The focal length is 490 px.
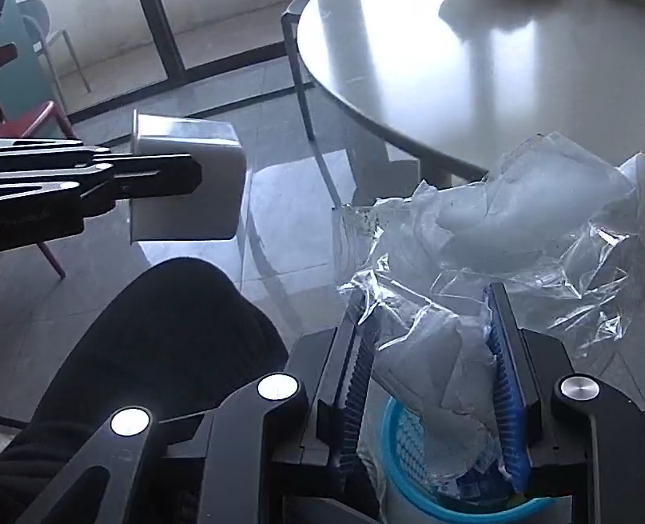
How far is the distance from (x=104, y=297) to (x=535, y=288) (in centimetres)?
140.0

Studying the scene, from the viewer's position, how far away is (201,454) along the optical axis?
7.5 centimetres

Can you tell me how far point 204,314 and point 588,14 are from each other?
1.439ft

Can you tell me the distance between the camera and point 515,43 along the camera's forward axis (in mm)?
283

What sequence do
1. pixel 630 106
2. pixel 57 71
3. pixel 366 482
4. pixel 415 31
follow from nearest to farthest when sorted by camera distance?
pixel 630 106, pixel 415 31, pixel 366 482, pixel 57 71

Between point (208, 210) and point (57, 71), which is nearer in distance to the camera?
point (208, 210)

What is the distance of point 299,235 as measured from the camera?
1286 mm

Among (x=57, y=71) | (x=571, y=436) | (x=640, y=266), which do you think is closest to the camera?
(x=571, y=436)

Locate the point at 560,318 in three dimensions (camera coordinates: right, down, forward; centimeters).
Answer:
(5.4, 1.4, 10.4)

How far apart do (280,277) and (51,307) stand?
76.9 cm

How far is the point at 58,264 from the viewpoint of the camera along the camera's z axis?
144.0cm

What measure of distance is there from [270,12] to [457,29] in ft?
8.639

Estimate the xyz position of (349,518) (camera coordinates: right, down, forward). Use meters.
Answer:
(0.012, 0.216, 0.375)

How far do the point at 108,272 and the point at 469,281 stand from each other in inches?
57.54

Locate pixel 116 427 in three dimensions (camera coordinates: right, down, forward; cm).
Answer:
(-3.6, 2.9, 7.5)

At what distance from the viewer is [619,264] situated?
103 millimetres

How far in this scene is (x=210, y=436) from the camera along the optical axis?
0.239 ft

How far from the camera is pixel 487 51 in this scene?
0.925 ft

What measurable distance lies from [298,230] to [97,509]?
1248mm

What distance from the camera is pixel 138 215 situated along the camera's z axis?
0.220m

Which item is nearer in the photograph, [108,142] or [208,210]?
[208,210]

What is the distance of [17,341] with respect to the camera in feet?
4.258

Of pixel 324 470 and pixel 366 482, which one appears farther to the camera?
pixel 366 482
